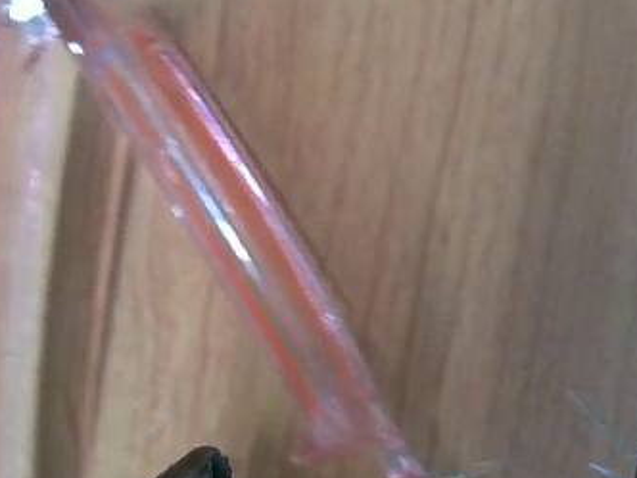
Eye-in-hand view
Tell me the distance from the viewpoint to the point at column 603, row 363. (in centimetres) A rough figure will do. 12cm
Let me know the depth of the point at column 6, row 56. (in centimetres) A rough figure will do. 11cm
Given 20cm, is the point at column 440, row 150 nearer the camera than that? Yes
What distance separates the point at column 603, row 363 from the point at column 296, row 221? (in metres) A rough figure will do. 0.06m
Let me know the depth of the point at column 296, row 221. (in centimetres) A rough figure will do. 11cm
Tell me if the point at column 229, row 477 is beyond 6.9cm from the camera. Yes
